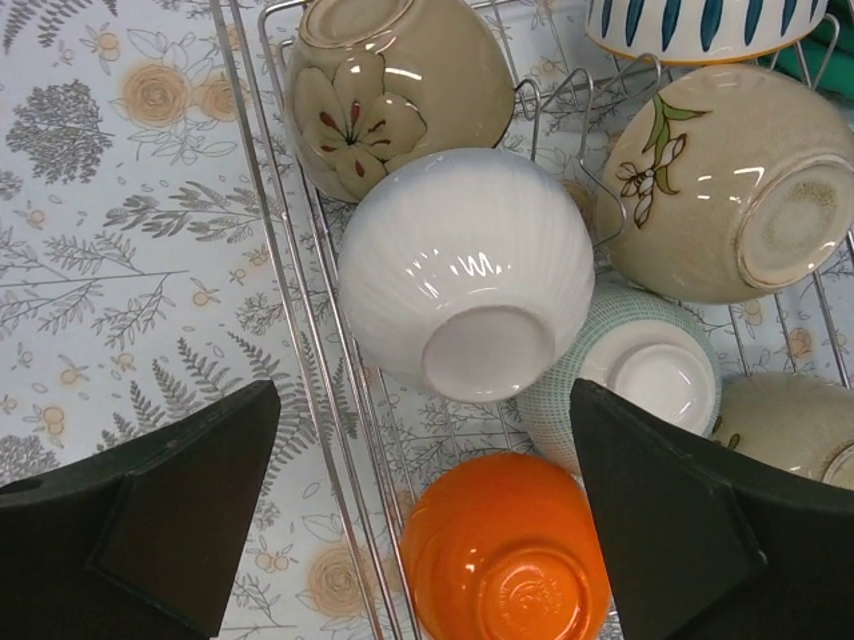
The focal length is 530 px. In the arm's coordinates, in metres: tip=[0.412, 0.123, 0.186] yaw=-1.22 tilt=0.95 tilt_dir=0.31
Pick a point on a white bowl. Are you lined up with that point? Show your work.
White bowl: at (467, 259)
Going straight down, the gripper lands at: (416, 385)
Offset right in the image ≈ 0.018 m
Offset up in the image ≈ 0.047 m
Image right, in the arm's axes = (cos(yaw), sin(yaw)) = (cos(-1.22), sin(-1.22)) = (0.344, -0.939)
Image up, in the arm's axes = (-sin(yaw), cos(yaw)) = (0.939, 0.344)
Move = offset right × image right + offset up × image up = 0.018 × (0.344, -0.939) + 0.047 × (0.939, 0.344) = (0.050, -0.001) m
Target = tip + move = (0.412, 0.123) + (0.050, -0.001) = (0.462, 0.122) m
Distance to move = √(0.050² + (-0.001)²) = 0.050 m
Lined up (within 0.02 m)? 0.050 ≥ 0.02, so no
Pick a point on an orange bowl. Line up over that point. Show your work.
Orange bowl: at (499, 546)
Going straight down, the gripper lands at: (416, 385)
Offset right in the image ≈ 0.040 m
Offset up in the image ≈ -0.075 m
Image right, in the arm's axes = (cos(yaw), sin(yaw)) = (cos(-1.22), sin(-1.22)) = (0.344, -0.939)
Image up, in the arm's axes = (-sin(yaw), cos(yaw)) = (0.939, 0.344)
Move = offset right × image right + offset up × image up = 0.040 × (0.344, -0.939) + (-0.075) × (0.939, 0.344) = (-0.057, -0.063) m
Target = tip + move = (0.412, 0.123) + (-0.057, -0.063) = (0.355, 0.060) m
Distance to move = √((-0.057)² + (-0.063)²) = 0.085 m
Lined up before the move (within 0.02 m)? 0.085 ≥ 0.02, so no
